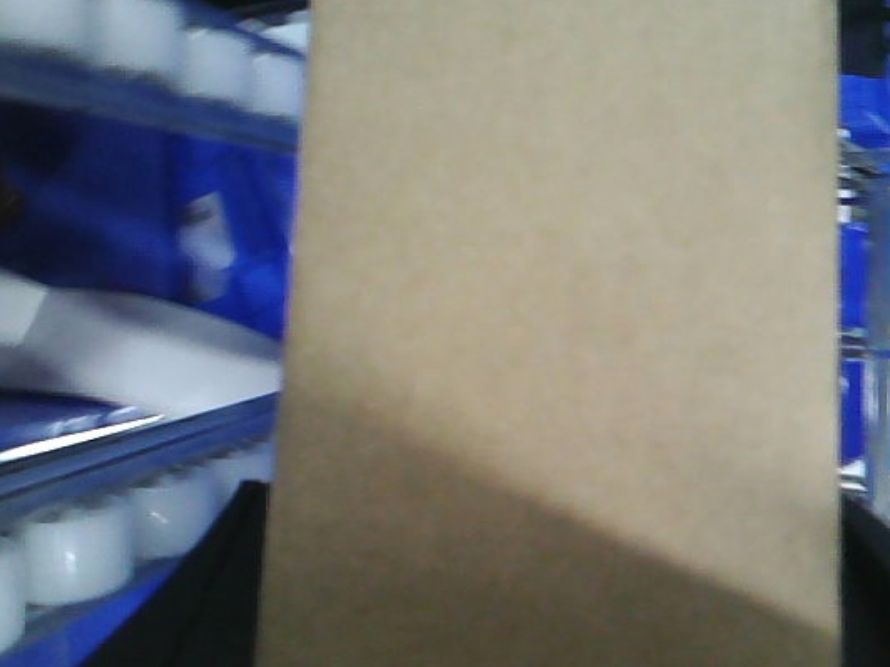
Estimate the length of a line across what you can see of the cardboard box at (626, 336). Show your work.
Actual size ≈ 5.6 cm
Endpoints: (288, 336), (837, 336)
Apparent size = 837 - 288 = 549 px
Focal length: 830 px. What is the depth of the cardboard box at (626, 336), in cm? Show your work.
Distance from the camera = focal length · actual size / apparent size = 830 · 5.6 / 549 = 8.5 cm
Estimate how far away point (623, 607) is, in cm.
8.0
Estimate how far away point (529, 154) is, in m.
0.087
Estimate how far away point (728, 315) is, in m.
0.084
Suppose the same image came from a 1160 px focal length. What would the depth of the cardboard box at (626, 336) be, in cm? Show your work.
Distance from the camera = focal length · actual size / apparent size = 1160 · 5.6 / 549 = 11.8 cm
